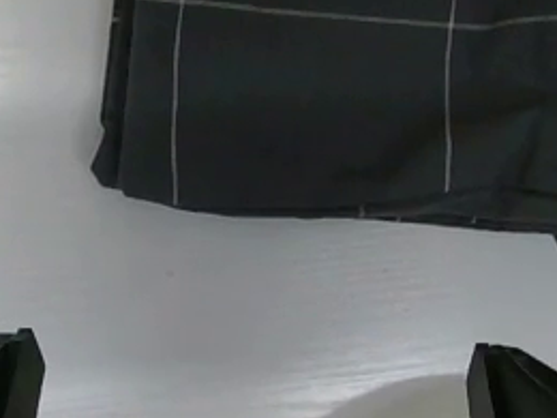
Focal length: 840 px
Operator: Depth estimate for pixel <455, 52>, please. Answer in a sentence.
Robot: The distance from the camera to pixel <455, 52> comes out to 28.8 centimetres.
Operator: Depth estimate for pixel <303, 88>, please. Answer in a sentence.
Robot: The distance from the camera to pixel <303, 88> comes out to 27.7 centimetres.
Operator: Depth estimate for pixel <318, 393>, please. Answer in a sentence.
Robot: The distance from the camera to pixel <318, 393> comes out to 30.7 centimetres.
